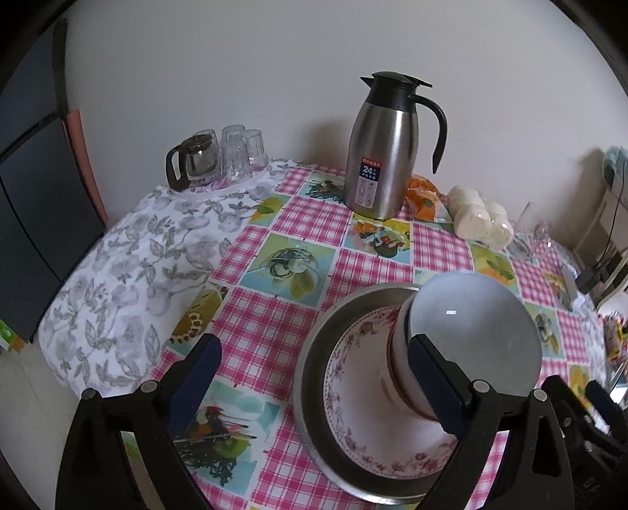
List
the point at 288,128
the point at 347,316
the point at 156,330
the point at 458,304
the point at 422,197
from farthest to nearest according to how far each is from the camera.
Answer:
the point at 288,128, the point at 422,197, the point at 156,330, the point at 347,316, the point at 458,304

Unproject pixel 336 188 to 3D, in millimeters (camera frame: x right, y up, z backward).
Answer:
(53, 182, -516)

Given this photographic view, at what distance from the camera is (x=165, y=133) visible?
633 mm

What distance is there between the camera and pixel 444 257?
38.6cm

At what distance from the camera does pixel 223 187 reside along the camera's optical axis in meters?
0.482

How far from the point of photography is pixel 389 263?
1.227 feet

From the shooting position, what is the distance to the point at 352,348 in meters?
0.229

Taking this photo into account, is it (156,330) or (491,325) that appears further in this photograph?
(156,330)

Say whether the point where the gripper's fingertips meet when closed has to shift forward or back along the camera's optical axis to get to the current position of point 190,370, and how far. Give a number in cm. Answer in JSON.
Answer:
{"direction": "back", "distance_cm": 5.4}

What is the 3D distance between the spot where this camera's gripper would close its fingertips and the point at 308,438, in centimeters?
10.3

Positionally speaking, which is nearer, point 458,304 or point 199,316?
point 458,304

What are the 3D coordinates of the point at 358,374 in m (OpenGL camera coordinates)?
(0.045, -0.102, -0.219)

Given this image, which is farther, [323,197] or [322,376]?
[323,197]

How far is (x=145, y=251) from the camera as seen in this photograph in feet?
1.209

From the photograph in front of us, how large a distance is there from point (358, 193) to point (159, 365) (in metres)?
0.426

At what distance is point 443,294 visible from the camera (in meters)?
0.166

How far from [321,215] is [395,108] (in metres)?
0.237

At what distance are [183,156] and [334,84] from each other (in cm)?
39.2

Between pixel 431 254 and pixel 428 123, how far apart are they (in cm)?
33.6

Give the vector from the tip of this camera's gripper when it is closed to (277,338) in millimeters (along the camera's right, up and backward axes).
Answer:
(-43, -49, -153)

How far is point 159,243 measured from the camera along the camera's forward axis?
0.380 meters

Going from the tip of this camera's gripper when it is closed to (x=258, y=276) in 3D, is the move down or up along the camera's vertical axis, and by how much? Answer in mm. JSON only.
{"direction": "up", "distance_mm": 25}

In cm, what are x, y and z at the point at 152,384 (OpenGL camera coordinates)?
(-5.7, -4.1, -6.5)

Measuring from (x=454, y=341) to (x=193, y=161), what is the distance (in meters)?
0.587

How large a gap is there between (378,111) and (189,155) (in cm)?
41.0

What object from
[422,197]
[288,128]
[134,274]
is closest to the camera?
[134,274]

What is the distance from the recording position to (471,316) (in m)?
0.166
